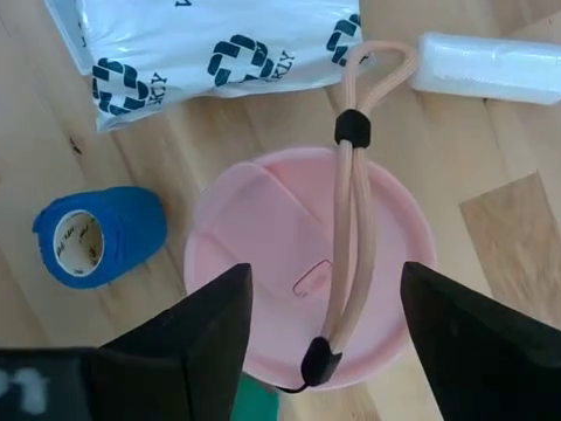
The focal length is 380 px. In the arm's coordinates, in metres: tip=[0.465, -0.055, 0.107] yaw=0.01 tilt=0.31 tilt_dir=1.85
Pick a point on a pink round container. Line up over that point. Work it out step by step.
Pink round container: at (263, 209)
Going straight down, the gripper lands at: (330, 272)
Gap right in the image ≈ -0.023 m
Gap up in the image ≈ 0.020 m
Image right, in the arm's axes = (cos(yaw), sin(yaw)) = (cos(0.01), sin(0.01)) = (1.000, 0.010)
Image up, in the arm's axes = (-sin(yaw), cos(yaw)) = (-0.010, 1.000)
Move = gap right * image right + gap up * image up = -0.023 * (1.000, 0.010) + 0.020 * (-0.010, 1.000) = (-0.023, 0.020) m
New position = tip + move = (0.465, -0.055) + (-0.023, 0.020) = (0.442, -0.035) m
Length of the move = sqrt((-0.023)^2 + 0.020^2) = 0.030 m
Already lined up (within 0.02 m)? 0.030 >= 0.02, so no
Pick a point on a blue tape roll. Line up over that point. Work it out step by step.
Blue tape roll: at (102, 229)
Going straight down, the gripper lands at: (330, 272)
Gap right in the image ≈ -0.102 m
Gap up in the image ≈ 0.010 m
Image right, in the arm's axes = (cos(yaw), sin(yaw)) = (cos(0.01), sin(0.01)) = (1.000, 0.010)
Image up, in the arm's axes = (-sin(yaw), cos(yaw)) = (-0.010, 1.000)
Move = gap right * image right + gap up * image up = -0.102 * (1.000, 0.010) + 0.010 * (-0.010, 1.000) = (-0.102, 0.009) m
New position = tip + move = (0.465, -0.055) + (-0.102, 0.009) = (0.363, -0.046) m
Length of the move = sqrt((-0.102)^2 + 0.009^2) = 0.102 m
Already lined up (within 0.02 m)? 0.102 >= 0.02, so no
